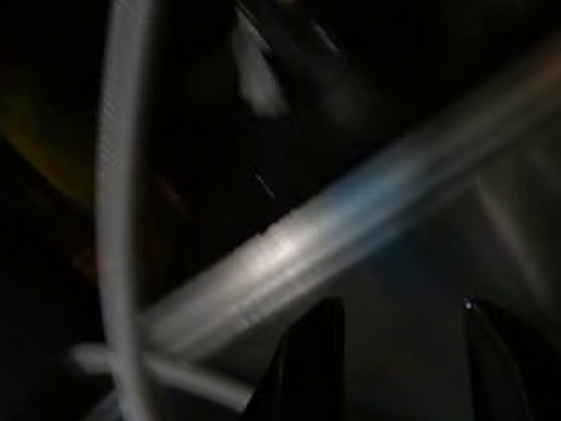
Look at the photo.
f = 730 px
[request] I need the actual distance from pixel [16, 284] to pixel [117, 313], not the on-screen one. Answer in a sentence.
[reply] The estimated distance from pixel [117, 313] to pixel [16, 284] is 5.7 in.
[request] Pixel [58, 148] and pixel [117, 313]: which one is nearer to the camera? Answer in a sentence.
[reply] Of pixel [58, 148] and pixel [117, 313], the shallower in depth is pixel [117, 313].
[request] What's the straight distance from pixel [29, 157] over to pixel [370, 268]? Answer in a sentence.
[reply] The Euclidean distance from pixel [29, 157] to pixel [370, 268] measures 6.8 in.
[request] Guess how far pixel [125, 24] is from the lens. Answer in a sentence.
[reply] In this image, the depth of pixel [125, 24] is roughly 9.3 in.
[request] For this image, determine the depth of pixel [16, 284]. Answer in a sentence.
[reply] Relative to the camera, pixel [16, 284] sits at a depth of 14.3 in.
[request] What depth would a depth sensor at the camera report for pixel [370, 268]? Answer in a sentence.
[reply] The depth of pixel [370, 268] is 12.7 in.
